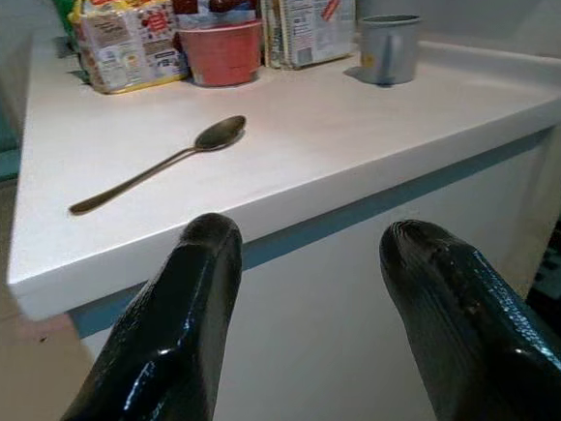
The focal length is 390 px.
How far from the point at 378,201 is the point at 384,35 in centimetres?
24.4

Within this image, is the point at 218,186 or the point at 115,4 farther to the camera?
the point at 115,4

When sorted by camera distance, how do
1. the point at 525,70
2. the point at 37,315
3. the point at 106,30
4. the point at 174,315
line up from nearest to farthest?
the point at 174,315
the point at 37,315
the point at 525,70
the point at 106,30

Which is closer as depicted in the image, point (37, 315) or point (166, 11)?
point (37, 315)

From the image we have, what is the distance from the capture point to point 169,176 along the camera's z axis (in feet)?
1.096

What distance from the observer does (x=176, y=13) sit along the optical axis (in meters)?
0.605

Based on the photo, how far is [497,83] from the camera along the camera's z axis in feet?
1.604

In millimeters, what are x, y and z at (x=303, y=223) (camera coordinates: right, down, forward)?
(19, 11, 335)

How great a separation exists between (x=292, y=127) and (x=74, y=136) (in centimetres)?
25.0

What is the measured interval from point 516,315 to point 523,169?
0.506 metres

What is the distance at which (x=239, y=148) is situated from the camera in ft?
1.226

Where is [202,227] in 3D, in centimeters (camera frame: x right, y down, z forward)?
(-1.8, 0.4, 9.3)

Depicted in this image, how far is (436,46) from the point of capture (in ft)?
1.841

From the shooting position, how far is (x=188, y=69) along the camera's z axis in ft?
2.090

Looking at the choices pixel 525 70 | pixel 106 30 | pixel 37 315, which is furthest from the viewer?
pixel 106 30

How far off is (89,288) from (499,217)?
487mm

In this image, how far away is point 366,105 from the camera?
457 mm

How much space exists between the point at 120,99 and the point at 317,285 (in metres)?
0.403

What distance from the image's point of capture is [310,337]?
0.420m

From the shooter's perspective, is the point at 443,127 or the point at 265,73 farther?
the point at 265,73

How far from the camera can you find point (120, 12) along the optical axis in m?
0.556

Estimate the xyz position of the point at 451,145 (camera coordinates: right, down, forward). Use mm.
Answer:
(164, -62, 376)

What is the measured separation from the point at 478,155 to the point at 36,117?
1.820 feet
